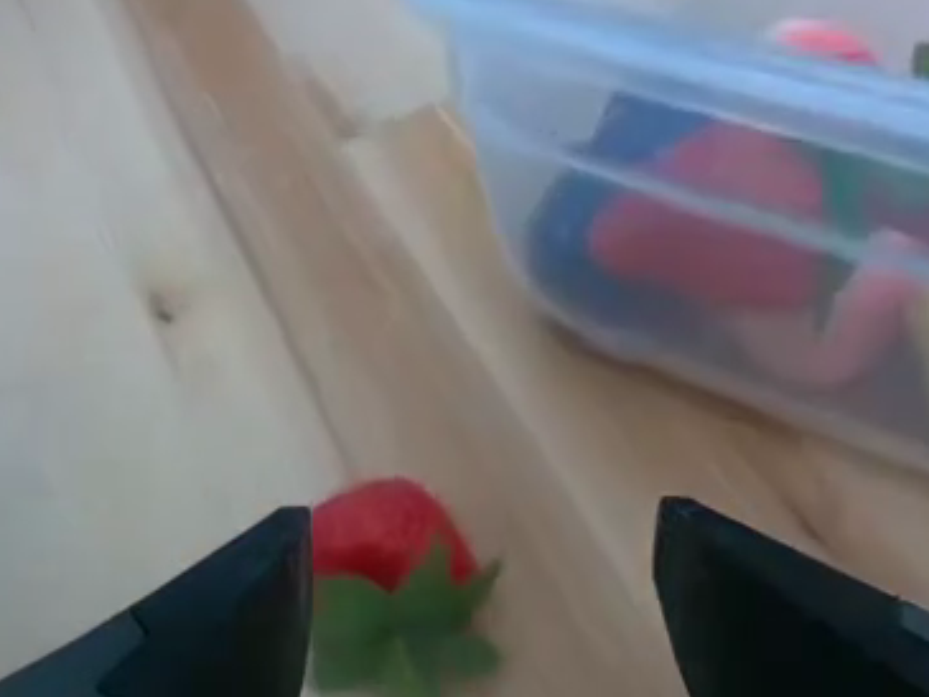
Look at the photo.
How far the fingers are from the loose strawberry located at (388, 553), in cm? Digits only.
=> 1.6
